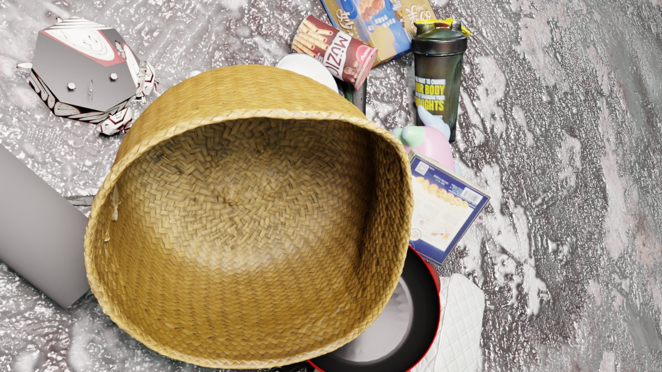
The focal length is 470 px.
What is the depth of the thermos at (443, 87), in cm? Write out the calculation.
Opposite edges: (465, 27), (449, 140)
Real size parallel to the image plane ≈ 20.6 cm
Size in the image = √((465 - 449)² + (140 - 27)²) = 114 px
Depth = focal length · real size / size in the image = 470 · 20.6 / 114 = 84.9 cm
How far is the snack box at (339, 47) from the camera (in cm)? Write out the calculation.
Opposite edges: (296, 32), (369, 70)
Real size parallel to the image plane ≈ 13.1 cm
Size in the image = √((369 - 296)² + (70 - 32)²) = 82 px
Depth = focal length · real size / size in the image = 470 · 13.1 / 82 = 75.1 cm
